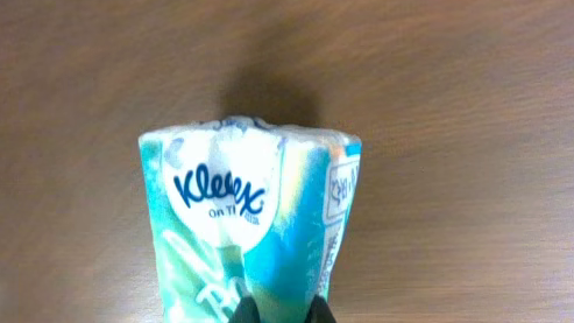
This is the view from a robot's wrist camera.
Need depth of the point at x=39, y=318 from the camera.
168 millimeters
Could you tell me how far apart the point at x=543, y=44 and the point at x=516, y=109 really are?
15 millimeters
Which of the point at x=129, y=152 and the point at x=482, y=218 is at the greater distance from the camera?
The point at x=129, y=152
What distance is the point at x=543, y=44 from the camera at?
91 millimeters
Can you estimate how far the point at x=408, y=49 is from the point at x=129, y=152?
96 millimeters
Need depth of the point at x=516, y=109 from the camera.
96 millimeters
